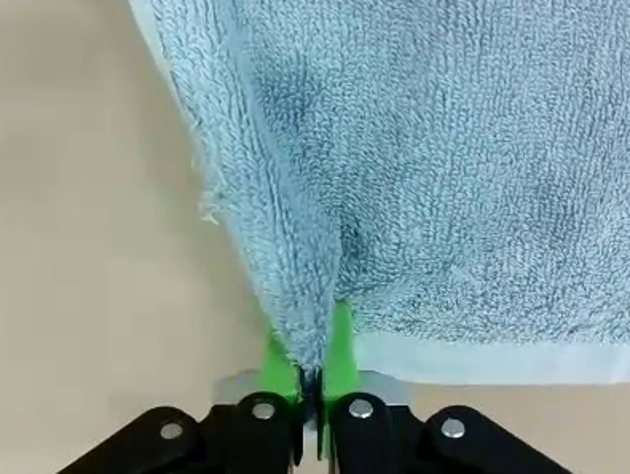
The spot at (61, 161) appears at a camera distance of 142 millimetres.
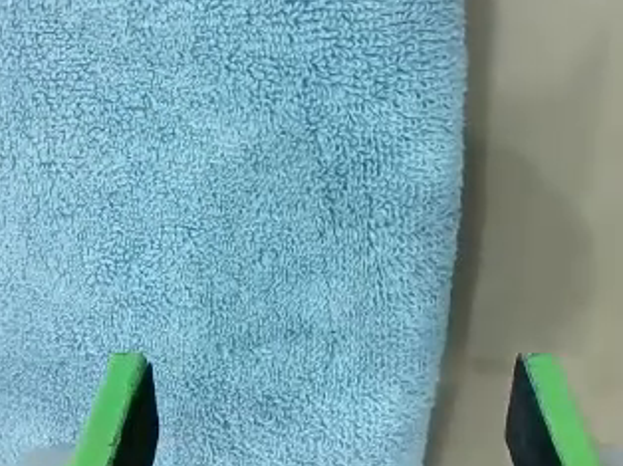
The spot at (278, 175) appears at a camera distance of 160 millimetres.
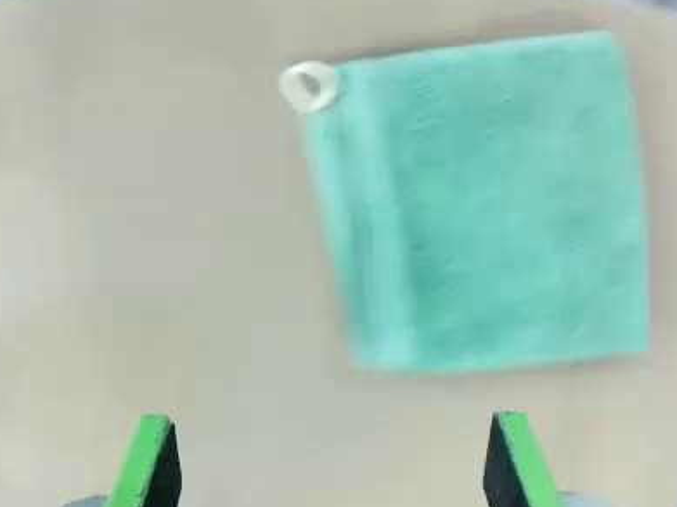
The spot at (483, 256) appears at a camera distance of 343 millimetres.
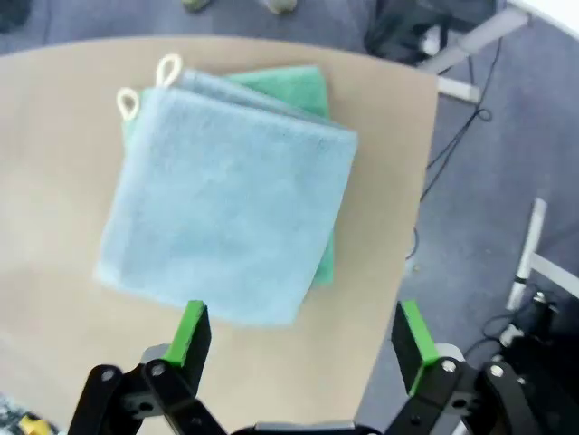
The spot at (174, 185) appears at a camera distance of 247 millimetres.
